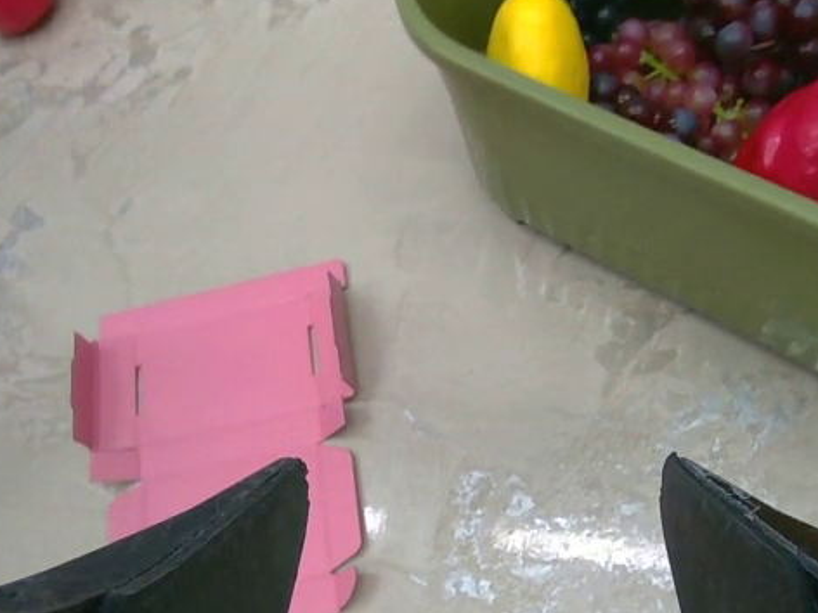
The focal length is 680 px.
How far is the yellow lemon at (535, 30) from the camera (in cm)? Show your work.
Actual span ≈ 5.3 cm
Edge pixels: (496, 14), (587, 52)
Span in pixels = √((587 - 496)² + (52 - 14)²) = 99 px
Depth = focal length × actual span / span in pixels = 680 × 5.3 / 99 = 36.4 cm
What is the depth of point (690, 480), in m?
0.125
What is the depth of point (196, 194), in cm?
50.3
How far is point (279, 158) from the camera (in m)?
0.504
